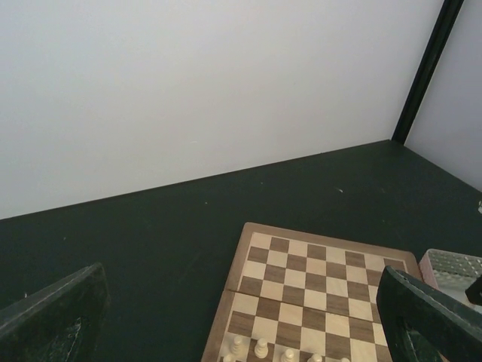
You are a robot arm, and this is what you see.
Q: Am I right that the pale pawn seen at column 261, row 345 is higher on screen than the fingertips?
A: no
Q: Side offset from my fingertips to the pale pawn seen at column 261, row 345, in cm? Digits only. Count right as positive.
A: 1.9
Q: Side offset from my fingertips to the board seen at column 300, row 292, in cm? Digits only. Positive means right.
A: 7.7
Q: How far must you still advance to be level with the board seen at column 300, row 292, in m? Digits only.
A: 0.237
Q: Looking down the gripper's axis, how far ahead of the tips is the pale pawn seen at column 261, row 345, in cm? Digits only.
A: 15.0
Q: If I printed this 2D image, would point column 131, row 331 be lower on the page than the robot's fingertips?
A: yes
